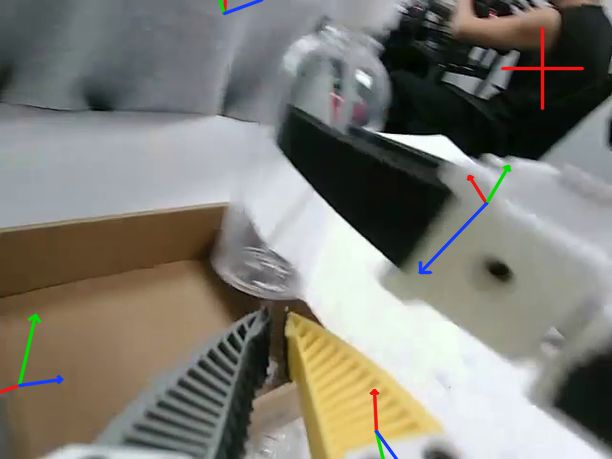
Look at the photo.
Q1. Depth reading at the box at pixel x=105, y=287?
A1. 31.1 centimeters.

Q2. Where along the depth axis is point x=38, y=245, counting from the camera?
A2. 26.8 centimeters.

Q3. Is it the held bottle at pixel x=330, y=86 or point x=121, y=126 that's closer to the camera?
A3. The held bottle at pixel x=330, y=86.

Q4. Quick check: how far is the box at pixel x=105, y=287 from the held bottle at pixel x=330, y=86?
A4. 23.4 centimeters.

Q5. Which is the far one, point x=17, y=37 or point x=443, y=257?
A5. Point x=17, y=37.

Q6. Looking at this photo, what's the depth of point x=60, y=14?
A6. 32.6 centimeters.

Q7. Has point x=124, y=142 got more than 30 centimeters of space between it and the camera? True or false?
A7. True.

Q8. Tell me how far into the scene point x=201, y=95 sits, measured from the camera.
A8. 46.7 centimeters.

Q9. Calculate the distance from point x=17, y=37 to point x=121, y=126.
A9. 15.7 centimeters.

